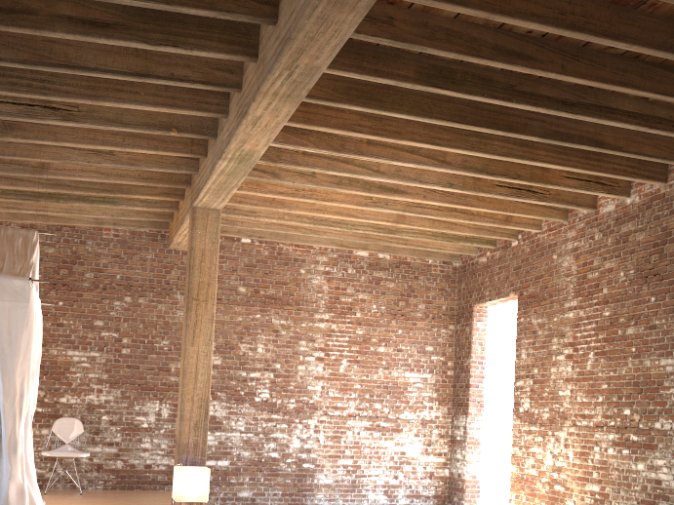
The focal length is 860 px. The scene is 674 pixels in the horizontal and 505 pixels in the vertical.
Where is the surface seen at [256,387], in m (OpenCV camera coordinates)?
(-1.08, 1.80, 11.47)

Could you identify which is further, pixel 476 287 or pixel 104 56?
pixel 476 287

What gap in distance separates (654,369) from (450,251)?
4.39 m

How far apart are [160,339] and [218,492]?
7.03 ft

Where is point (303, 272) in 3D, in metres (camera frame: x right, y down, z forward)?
(-0.46, 0.28, 11.93)

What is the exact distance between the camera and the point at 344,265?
12.1 meters

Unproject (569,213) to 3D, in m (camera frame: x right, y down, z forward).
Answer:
(2.63, -0.44, 9.79)

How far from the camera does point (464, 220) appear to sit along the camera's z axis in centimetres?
1009

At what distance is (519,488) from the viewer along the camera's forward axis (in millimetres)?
10030

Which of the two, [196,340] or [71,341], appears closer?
[196,340]

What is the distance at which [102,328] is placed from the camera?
435 inches

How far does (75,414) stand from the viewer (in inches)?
424

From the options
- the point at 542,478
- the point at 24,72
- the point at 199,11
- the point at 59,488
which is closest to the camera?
the point at 199,11

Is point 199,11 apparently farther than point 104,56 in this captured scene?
No

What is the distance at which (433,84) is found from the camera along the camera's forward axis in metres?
6.26

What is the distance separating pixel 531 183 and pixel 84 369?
19.7 ft

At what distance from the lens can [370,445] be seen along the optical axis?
11.8 metres

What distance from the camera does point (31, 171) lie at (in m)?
8.81

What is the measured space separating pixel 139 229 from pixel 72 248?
2.82 feet

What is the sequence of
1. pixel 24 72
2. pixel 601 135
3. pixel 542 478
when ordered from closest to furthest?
pixel 24 72 → pixel 601 135 → pixel 542 478

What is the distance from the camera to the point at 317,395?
1169 centimetres

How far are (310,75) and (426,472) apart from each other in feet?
25.7

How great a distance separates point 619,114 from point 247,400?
6.53 meters
